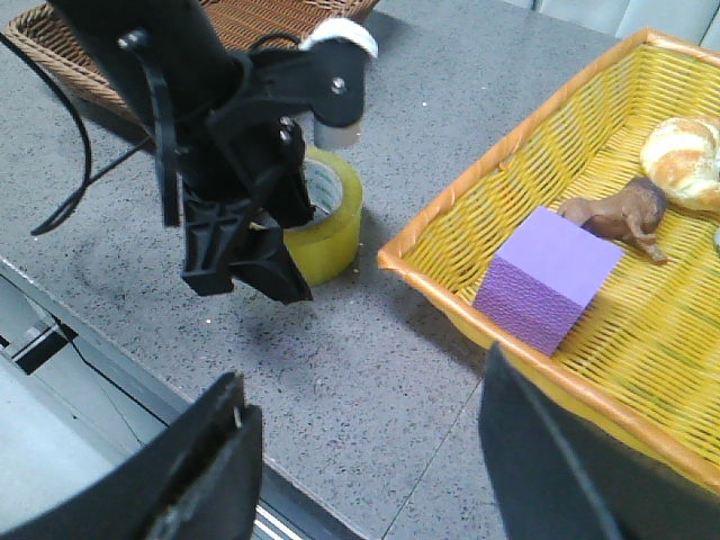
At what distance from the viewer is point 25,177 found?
478mm

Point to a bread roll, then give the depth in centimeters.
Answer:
(682, 158), 43.8 centimeters

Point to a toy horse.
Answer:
[620,215]

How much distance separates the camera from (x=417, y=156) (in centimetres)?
51.3

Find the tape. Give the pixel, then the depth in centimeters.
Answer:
(339, 219), 38.9 centimeters

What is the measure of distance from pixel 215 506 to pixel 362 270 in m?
0.337

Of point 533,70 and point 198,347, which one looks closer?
point 198,347

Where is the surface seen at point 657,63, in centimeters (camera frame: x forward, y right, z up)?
(51.1, 27.5, 17.7)

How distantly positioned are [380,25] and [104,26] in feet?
1.671

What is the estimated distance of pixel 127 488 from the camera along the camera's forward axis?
0.073 metres

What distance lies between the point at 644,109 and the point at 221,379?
54.2cm

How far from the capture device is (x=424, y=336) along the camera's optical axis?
0.384 meters

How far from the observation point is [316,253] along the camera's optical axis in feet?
1.260

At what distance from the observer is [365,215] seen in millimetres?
461

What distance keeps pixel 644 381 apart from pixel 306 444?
0.711ft

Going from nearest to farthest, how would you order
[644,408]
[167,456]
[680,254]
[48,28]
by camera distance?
[167,456] < [644,408] < [680,254] < [48,28]

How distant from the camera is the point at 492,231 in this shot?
0.414 meters

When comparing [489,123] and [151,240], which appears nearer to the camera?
[151,240]

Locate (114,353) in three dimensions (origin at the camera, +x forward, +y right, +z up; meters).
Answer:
(0.382, -0.166, -0.066)

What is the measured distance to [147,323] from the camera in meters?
0.385

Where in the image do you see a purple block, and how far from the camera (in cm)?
[548, 279], 32.5 cm
